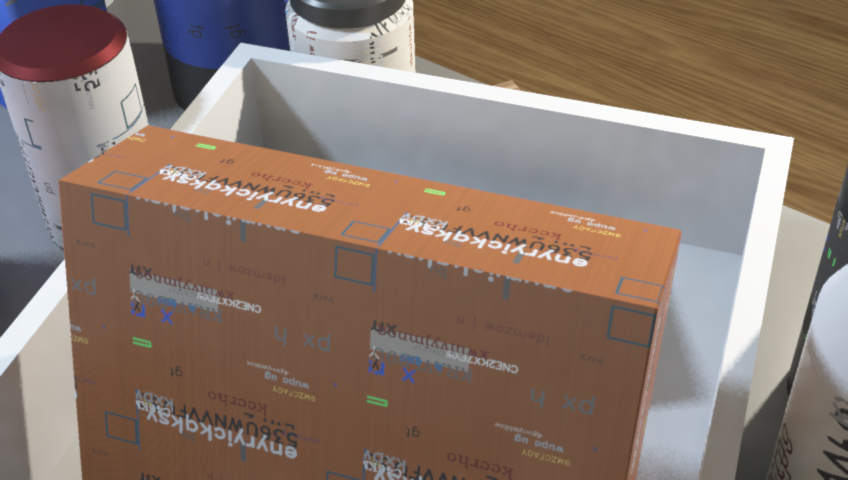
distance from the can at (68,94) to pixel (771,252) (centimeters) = 33.5
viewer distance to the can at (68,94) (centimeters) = 55.8
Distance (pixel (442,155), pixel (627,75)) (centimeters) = 155.5
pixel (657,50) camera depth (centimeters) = 218.7
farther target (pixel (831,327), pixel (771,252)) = pixel (771,252)
